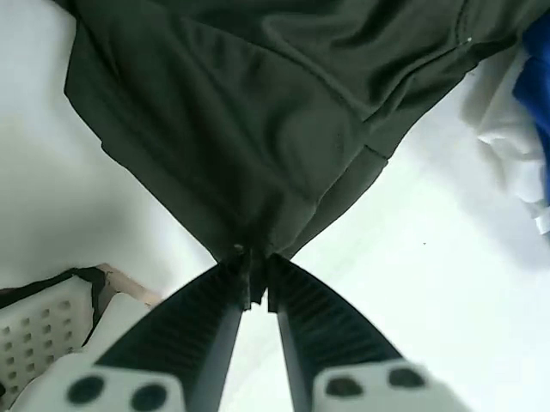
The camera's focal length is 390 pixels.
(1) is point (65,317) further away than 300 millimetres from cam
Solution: nope
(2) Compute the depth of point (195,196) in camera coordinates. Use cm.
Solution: 17.4 centimetres
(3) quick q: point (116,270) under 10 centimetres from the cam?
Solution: nope
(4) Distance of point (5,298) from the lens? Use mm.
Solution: 188 millimetres
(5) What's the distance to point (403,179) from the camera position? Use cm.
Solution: 19.2 centimetres
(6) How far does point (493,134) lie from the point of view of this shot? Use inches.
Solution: 6.8 inches
